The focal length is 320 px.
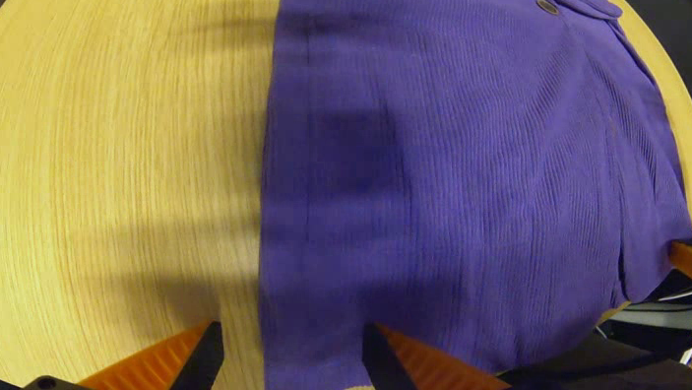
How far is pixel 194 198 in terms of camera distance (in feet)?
0.471

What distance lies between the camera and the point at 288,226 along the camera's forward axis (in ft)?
0.488

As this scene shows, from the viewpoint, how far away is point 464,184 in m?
0.163

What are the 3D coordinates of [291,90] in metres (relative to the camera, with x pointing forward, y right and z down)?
(0.161, -0.028, -0.065)

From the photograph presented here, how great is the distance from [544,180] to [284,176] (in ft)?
0.522

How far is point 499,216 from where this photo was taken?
0.539 ft

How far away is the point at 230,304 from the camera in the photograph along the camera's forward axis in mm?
139

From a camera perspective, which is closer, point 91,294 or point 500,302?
point 91,294

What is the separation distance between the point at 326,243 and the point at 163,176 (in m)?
0.092

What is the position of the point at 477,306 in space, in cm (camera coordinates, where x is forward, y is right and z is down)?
(15.6, 7.7, 6.9)

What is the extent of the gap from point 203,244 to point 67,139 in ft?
0.393

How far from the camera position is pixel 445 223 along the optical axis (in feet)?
0.517

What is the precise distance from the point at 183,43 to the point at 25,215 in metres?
0.164

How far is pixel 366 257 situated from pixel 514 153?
11.5cm

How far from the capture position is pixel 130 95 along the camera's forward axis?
145mm

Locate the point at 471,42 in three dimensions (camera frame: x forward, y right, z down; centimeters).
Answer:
(18.3, 9.2, -11.8)

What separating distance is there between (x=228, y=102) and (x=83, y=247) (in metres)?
0.124

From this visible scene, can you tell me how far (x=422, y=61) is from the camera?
0.567 feet

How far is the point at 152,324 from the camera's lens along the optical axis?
0.129m
